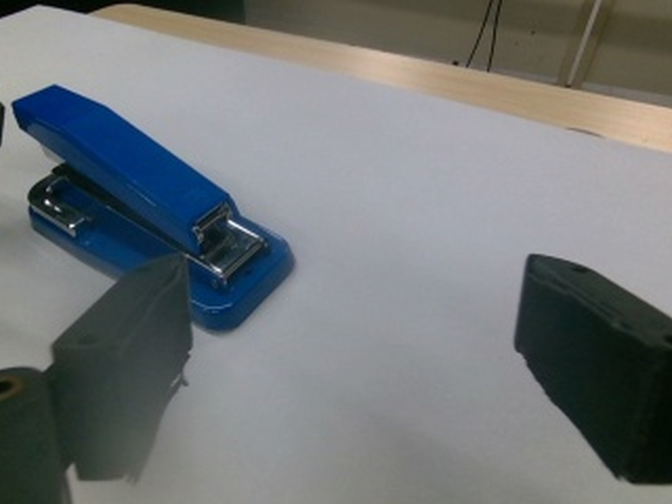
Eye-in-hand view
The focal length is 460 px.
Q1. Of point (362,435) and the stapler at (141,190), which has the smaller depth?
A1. Point (362,435)

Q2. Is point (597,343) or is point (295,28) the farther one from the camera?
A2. Point (295,28)

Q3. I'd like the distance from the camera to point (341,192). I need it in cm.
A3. 23.0 cm

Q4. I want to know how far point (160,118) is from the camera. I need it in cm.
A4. 29.0 cm

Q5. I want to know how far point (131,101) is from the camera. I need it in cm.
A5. 30.7 cm

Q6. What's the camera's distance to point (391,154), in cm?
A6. 25.3 cm

